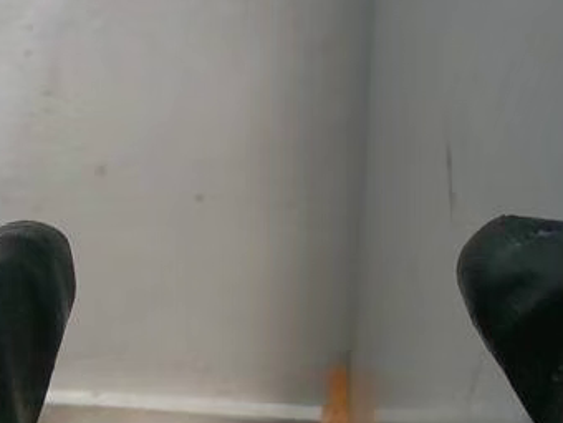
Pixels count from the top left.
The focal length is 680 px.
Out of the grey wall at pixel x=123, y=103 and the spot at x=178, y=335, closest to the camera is the grey wall at pixel x=123, y=103.
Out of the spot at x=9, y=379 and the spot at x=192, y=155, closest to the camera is the spot at x=9, y=379.
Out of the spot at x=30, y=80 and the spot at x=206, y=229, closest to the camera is the spot at x=30, y=80.
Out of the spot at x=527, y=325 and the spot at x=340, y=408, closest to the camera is the spot at x=527, y=325.
